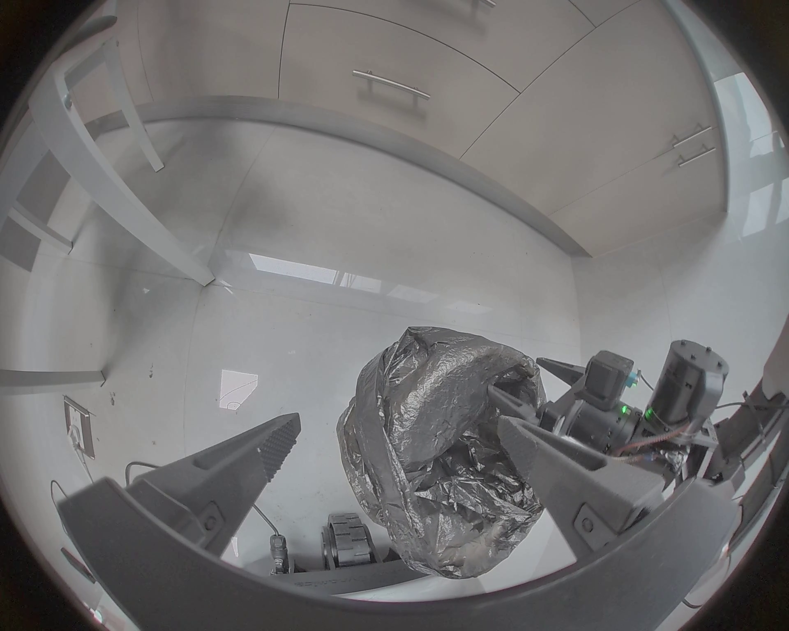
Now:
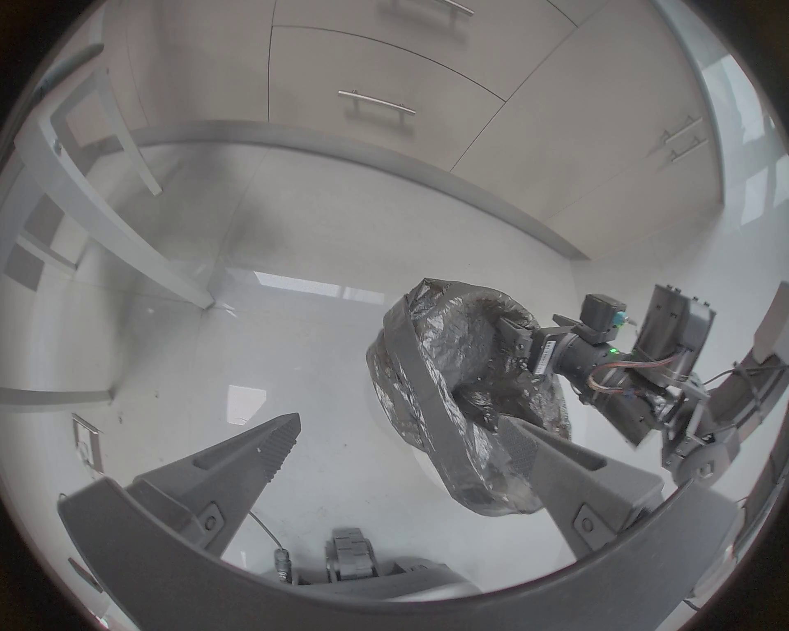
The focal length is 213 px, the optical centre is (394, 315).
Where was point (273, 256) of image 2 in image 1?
[276, 235]
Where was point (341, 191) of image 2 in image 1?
[348, 172]
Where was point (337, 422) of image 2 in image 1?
[336, 406]
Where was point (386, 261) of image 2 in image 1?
[391, 245]
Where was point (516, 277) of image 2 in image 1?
[518, 270]
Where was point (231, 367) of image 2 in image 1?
[229, 347]
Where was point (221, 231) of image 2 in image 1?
[223, 207]
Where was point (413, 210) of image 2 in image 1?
[420, 197]
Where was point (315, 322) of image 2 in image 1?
[317, 304]
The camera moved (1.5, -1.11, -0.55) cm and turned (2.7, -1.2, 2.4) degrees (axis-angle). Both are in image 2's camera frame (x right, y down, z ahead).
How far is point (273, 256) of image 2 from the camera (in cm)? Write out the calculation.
Match in image 1: (276, 235)
Lens distortion: too large to triangulate
Depth ≈ 39.2 cm
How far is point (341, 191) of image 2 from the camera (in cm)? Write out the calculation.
Match in image 1: (348, 172)
Lens distortion: too large to triangulate
Depth ≈ 48.2 cm
